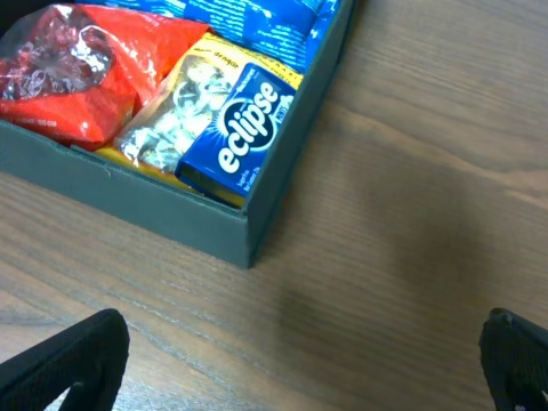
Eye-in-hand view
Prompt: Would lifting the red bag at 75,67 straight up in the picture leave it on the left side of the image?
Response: yes

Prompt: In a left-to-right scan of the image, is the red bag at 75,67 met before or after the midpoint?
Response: before

